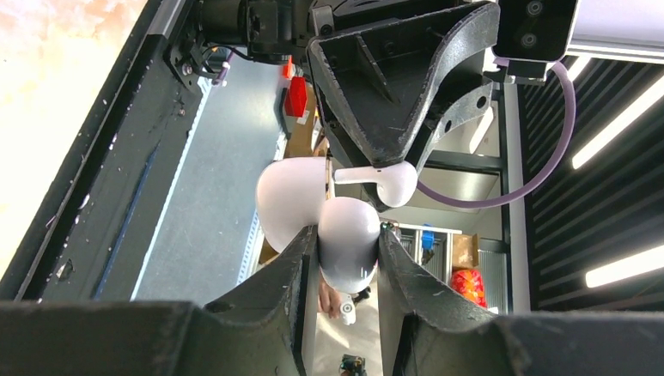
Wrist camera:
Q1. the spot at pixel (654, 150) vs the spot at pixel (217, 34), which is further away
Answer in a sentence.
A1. Between the spot at pixel (654, 150) and the spot at pixel (217, 34), the object deeper in the scene is the spot at pixel (654, 150).

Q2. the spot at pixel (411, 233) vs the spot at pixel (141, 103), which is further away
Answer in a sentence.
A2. Between the spot at pixel (411, 233) and the spot at pixel (141, 103), the object deeper in the scene is the spot at pixel (411, 233).

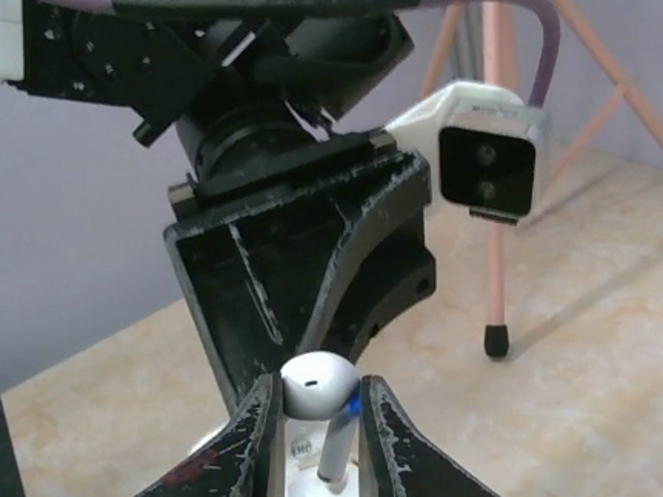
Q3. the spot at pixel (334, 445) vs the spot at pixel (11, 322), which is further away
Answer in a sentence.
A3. Between the spot at pixel (334, 445) and the spot at pixel (11, 322), the object deeper in the scene is the spot at pixel (11, 322).

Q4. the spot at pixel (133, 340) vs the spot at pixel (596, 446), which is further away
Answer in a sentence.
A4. Between the spot at pixel (133, 340) and the spot at pixel (596, 446), the object deeper in the scene is the spot at pixel (133, 340).

